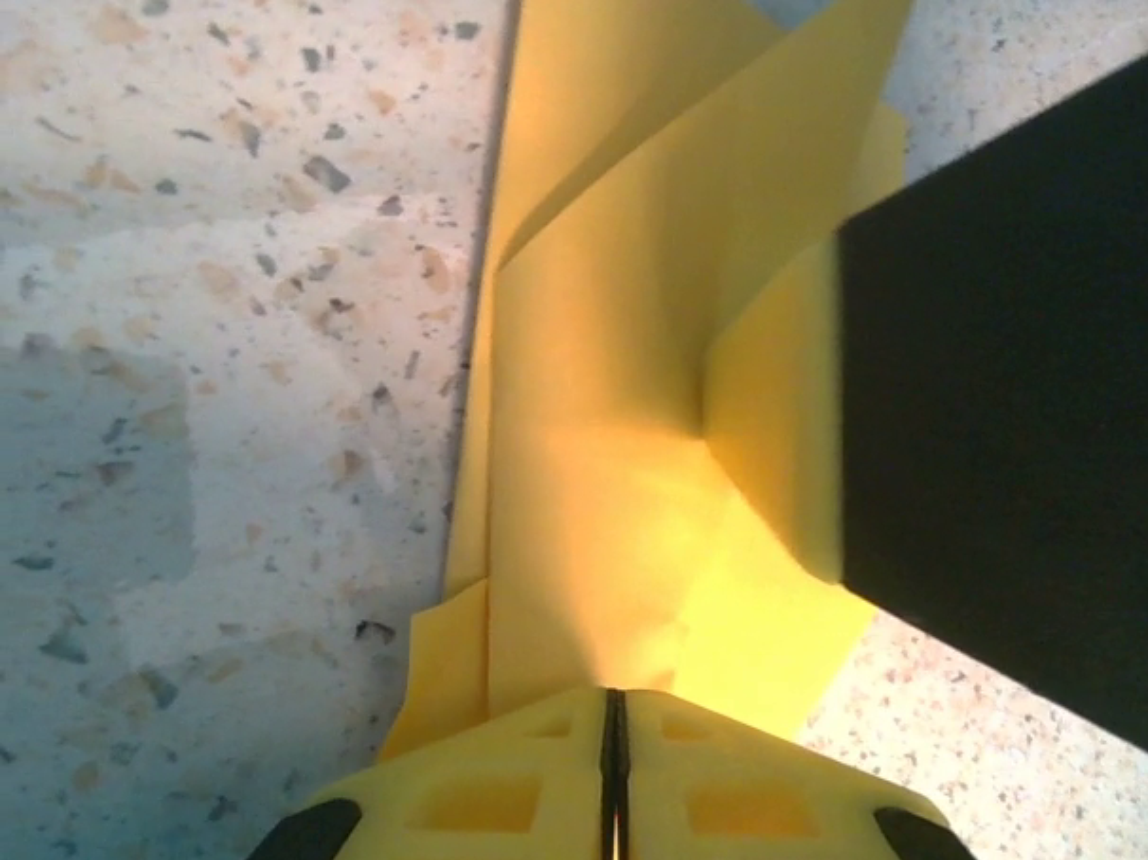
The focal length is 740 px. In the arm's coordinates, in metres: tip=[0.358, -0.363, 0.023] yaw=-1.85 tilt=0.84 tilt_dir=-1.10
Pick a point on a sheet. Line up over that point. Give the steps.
Sheet: at (607, 474)
Going straight down, the gripper lands at: (571, 707)
Gap right in the picture ≈ 0.003 m
Gap up in the picture ≈ 0.032 m
Picture right, in the arm's axes = (cos(yaw), sin(yaw)) = (cos(-1.85), sin(-1.85)) = (-0.276, -0.961)
Picture up, in the arm's axes = (-sin(yaw), cos(yaw)) = (0.961, -0.276)
Move = gap right · picture right + gap up · picture up = 0.003 · (-0.276, -0.961) + 0.032 · (0.961, -0.276) = (0.030, -0.012) m
Target = tip + move = (0.358, -0.363) + (0.030, -0.012) = (0.388, -0.375) m
Distance to move = √(0.030² + (-0.012)²) = 0.032 m
Lined up before the move (within 0.02 m)? 0.032 ≥ 0.02, so no
